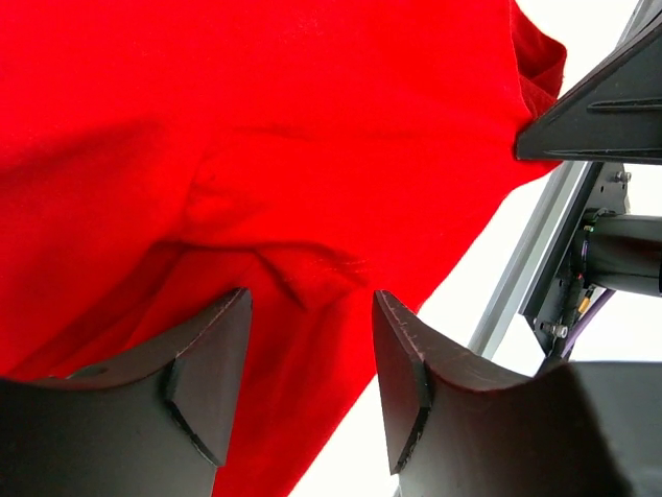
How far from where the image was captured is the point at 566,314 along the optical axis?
1.107ft

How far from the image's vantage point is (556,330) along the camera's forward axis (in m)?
0.33

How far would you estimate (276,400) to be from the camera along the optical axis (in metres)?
0.16

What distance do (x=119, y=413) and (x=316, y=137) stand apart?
4.40 inches

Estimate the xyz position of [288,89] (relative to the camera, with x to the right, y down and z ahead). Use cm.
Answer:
(-1.4, -5.2, 13.4)

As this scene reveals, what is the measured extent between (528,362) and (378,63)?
26.6 cm

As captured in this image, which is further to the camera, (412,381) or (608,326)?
(608,326)

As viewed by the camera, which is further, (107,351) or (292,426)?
(292,426)

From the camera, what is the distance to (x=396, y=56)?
0.16 metres

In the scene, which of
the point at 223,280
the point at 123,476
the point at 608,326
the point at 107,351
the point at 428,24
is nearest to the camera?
the point at 123,476

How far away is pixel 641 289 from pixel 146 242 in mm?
345

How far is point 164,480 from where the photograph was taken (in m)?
0.08

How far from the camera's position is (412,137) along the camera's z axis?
0.18 m

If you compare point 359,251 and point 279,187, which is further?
point 359,251

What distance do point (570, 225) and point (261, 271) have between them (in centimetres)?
28.0

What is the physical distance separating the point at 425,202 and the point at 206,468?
0.14 metres

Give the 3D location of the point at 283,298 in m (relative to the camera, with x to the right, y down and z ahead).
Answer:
(-0.018, 0.019, 0.158)

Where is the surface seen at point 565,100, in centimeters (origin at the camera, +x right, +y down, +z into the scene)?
(10.7, -6.8, 18.8)

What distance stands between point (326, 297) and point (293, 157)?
5.8 cm

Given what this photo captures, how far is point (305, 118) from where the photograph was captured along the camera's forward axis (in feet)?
0.46

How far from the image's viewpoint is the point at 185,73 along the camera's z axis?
4.44 inches

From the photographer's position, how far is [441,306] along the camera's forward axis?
0.762 feet

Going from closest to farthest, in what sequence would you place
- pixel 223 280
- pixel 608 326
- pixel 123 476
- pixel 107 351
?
pixel 123 476 → pixel 107 351 → pixel 223 280 → pixel 608 326
